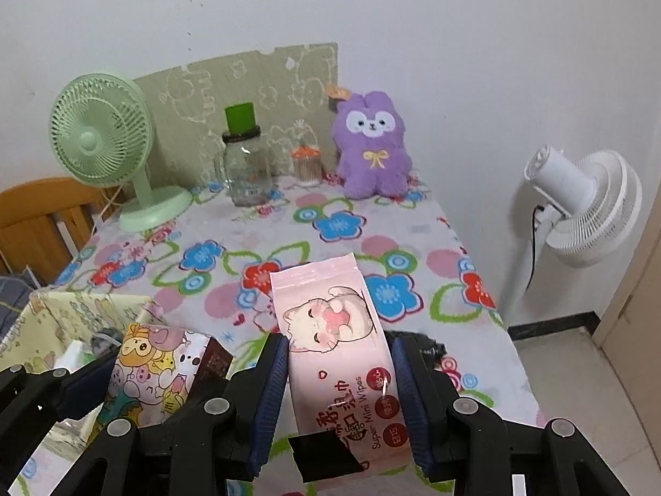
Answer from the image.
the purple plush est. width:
12 centimetres
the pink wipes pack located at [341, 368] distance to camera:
11 centimetres
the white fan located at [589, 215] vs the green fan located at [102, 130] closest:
the green fan
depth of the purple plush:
56 centimetres
